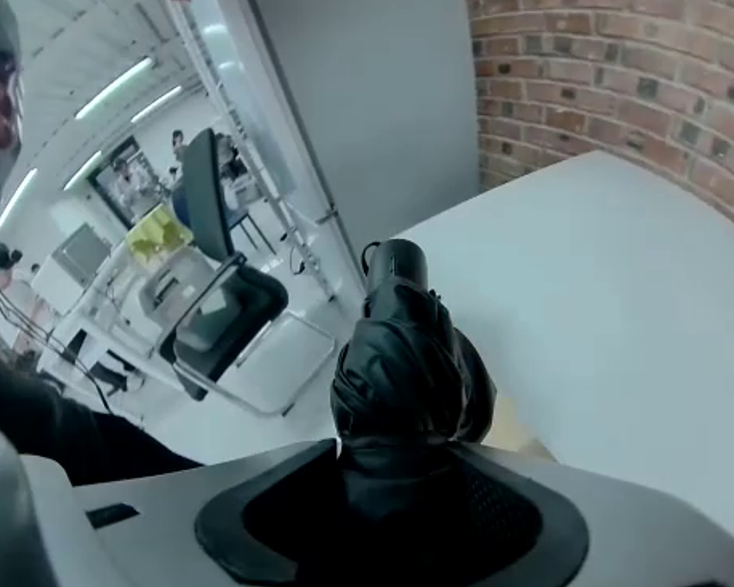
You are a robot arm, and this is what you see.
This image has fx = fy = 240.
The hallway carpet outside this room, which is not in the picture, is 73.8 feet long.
How far is pixel (279, 204) from me, looking through this camera? No need to be exact.
Answer:
39 in
Pixel (545, 412) closer than 8 in to the lens? (Y/N)
Answer:
Y
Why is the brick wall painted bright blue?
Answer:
The brick wall isn't blue; its bricks are reddish-brown.
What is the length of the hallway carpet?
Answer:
The hallway carpet is 73.8 feet long.
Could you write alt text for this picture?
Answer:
A wrist-camera view of a folded black object beside a white tabletop, with a brick wall on one side and a bright room with chairs on the other.
Taking the black folded umbrella at (404, 377) as the closer one, how much farther is pixel (265, 355)? No need to be exact.
Answer:
45 in
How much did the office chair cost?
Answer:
Can't tell from the photo.
